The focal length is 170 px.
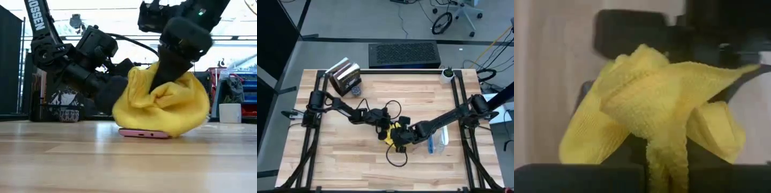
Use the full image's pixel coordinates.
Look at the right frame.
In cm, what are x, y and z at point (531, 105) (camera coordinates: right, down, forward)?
(-10.2, 0.8, 15.5)

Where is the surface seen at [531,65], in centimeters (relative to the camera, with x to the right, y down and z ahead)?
(-10.7, -3.0, 16.3)

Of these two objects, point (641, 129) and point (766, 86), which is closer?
point (641, 129)

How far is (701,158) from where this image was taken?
0.203 ft

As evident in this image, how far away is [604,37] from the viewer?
0.105 meters

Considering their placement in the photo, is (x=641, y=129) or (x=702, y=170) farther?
(x=641, y=129)

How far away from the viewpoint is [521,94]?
155mm

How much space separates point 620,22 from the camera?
10.7cm

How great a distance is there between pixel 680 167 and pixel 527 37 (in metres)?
0.186

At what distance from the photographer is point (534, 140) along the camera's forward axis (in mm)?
149

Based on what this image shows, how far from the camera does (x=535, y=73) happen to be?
16.2cm

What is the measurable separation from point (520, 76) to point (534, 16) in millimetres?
66

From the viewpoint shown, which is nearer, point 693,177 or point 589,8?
point 693,177

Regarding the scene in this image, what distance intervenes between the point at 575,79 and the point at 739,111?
0.179m

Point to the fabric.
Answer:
(661, 115)

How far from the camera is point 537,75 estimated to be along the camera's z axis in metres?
0.162

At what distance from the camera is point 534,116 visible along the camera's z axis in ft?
0.503
